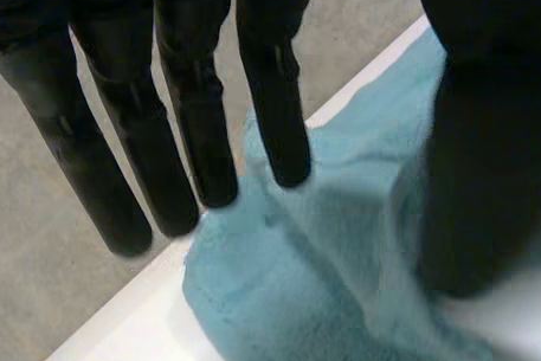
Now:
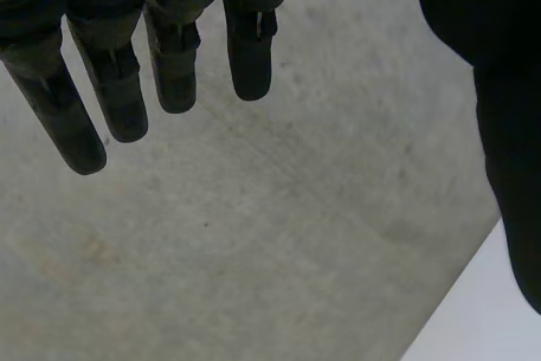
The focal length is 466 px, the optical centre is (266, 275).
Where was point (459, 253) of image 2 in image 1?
[329, 82]
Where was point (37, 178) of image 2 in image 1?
out of view
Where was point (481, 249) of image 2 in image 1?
[349, 82]
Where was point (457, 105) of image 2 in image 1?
out of view
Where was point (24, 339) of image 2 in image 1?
out of view
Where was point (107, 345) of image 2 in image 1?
out of view
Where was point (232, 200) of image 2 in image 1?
out of view
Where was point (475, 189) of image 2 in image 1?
[359, 21]
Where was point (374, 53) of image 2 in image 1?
out of view
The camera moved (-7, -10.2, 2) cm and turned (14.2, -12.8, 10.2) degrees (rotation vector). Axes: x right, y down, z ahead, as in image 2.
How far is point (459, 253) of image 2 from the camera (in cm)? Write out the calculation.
Same point in image 1: (329, 82)
Lens distortion: small
With the camera's turn undone = (329, 82) rotated by (-14.2, 12.8, -10.2) degrees = (406, 184)
Parallax in y = 184 - 253 = -69 px
Pixels from centre = 184 - 275 = -91 px
Depth = (focal length × move down - pixels from centre × move ahead) / parallax = (466 × (-10.2) - (-91) × 2) / (-69) = (-4753.2 - (-182)) / (-69) = -4571.2 / (-69) = 66.2 cm
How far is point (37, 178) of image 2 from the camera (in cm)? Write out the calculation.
Same point in image 1: out of view, so can't triangulate
Estimated depth ≈ 59.3 cm
